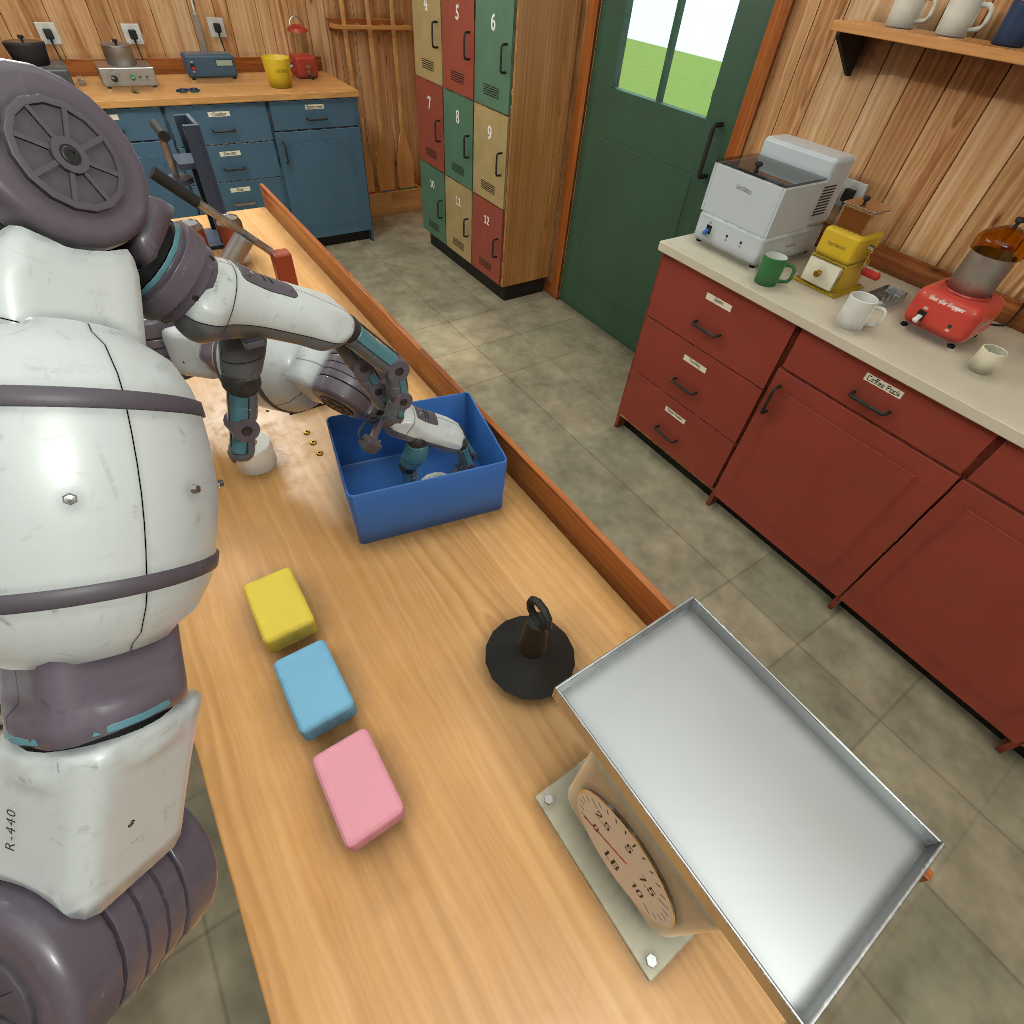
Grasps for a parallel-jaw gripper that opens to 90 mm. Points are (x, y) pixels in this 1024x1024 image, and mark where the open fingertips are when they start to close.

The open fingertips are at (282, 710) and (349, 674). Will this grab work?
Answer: Yes

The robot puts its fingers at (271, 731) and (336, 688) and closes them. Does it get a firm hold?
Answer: No

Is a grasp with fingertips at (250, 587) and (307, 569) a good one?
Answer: No

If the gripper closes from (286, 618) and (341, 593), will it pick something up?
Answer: No

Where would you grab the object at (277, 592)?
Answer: [[250, 627], [312, 599]]

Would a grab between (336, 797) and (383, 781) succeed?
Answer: No

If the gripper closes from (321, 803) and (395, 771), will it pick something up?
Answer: Yes

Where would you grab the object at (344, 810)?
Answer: [[322, 813], [394, 767]]

